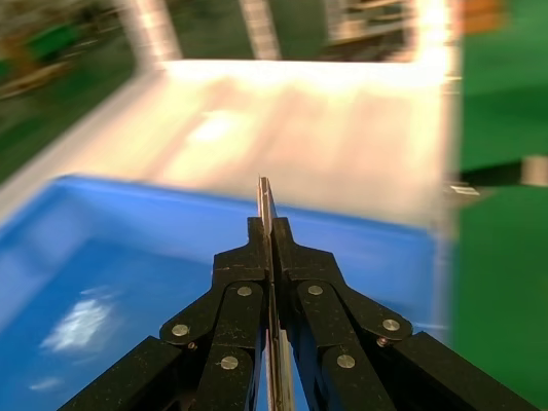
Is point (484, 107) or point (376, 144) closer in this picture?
point (376, 144)

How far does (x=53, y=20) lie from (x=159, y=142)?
15.021 ft

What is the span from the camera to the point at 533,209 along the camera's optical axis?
0.79 meters

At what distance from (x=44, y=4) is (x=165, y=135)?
4.56 m

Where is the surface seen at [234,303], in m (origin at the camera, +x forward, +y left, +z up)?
(0.113, 0.010, -0.025)

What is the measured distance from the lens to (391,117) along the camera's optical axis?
1.910 ft

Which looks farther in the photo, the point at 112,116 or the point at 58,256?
the point at 112,116

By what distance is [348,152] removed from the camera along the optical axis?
52.7 centimetres

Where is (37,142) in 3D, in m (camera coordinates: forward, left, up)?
(2.644, 1.451, 0.389)

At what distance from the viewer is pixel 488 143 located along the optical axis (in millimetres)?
1423

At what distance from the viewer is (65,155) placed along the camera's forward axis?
0.59 metres

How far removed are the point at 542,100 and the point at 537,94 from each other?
0.02 meters

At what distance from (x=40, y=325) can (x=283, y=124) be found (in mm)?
377

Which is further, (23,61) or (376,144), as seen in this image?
(23,61)

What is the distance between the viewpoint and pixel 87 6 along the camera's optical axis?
4.46 meters

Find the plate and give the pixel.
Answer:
[266,202]

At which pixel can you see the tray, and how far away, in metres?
(8,311), 0.349 metres

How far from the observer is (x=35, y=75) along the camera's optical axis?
366.6 cm

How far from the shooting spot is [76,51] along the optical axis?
398.1 cm
